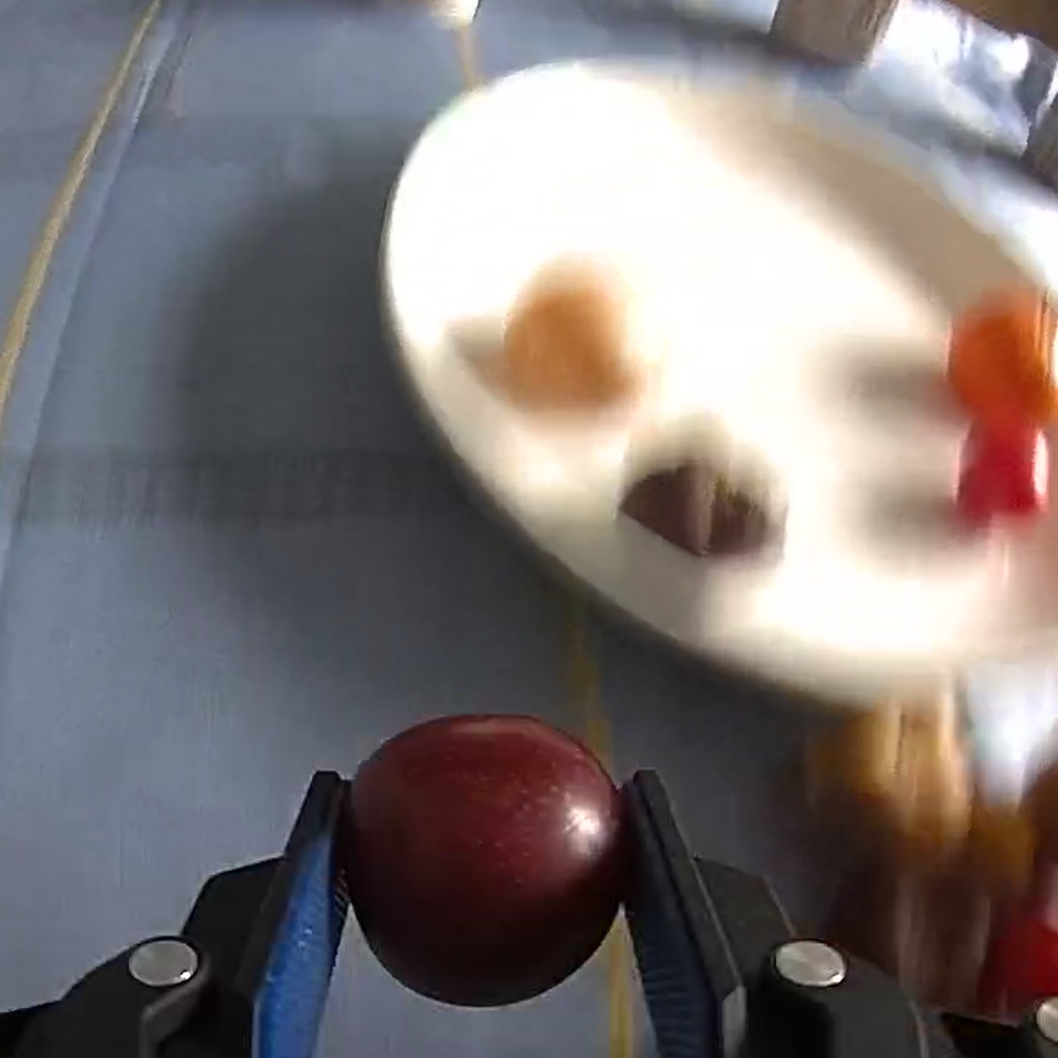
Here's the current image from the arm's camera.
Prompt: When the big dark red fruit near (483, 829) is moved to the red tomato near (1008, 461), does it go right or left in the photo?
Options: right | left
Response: right

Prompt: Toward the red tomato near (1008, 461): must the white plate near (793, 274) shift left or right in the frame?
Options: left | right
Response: right

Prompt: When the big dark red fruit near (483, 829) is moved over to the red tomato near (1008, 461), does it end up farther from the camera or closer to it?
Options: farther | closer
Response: farther

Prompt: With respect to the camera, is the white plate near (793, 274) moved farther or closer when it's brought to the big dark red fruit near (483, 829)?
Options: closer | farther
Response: closer

